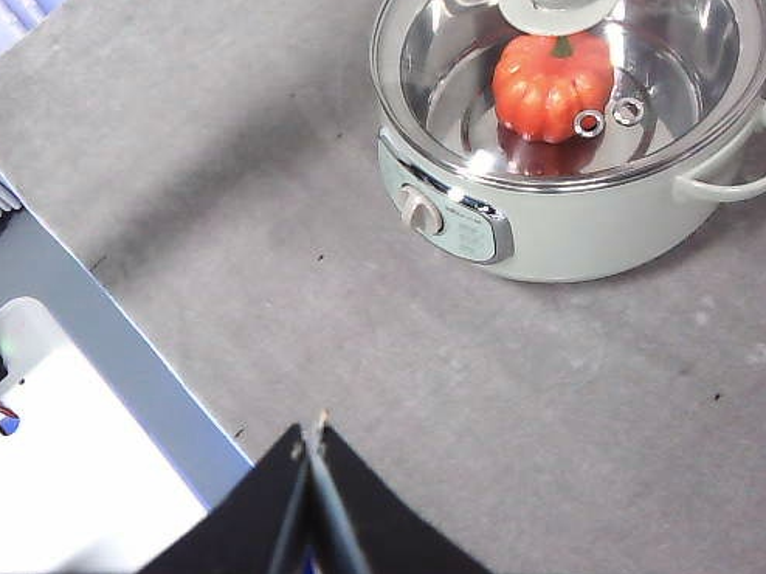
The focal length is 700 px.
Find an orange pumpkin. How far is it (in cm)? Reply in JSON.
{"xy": [551, 79], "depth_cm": 46.3}
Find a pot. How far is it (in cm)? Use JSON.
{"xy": [579, 208], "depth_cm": 41.1}
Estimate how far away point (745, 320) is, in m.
0.47
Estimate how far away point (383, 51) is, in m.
0.49
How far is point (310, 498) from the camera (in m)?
0.11
